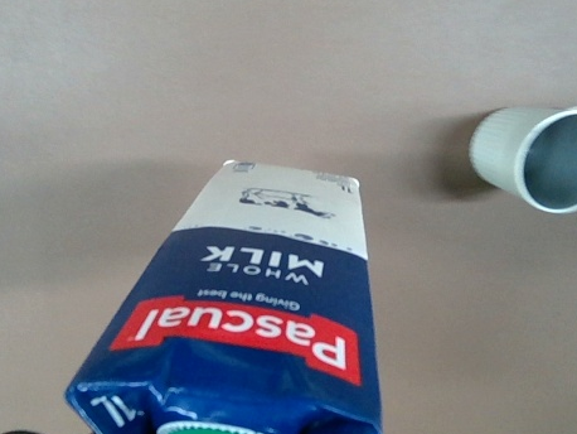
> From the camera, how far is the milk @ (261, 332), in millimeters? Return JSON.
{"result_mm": 107}
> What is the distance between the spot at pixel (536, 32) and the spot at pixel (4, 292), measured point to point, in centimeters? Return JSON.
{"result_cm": 57.7}
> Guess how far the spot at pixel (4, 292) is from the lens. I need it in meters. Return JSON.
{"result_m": 0.490}
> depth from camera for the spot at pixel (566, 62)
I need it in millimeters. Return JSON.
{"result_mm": 467}
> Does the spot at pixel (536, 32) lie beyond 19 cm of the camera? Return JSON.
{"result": true}
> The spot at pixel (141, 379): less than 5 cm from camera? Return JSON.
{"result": false}
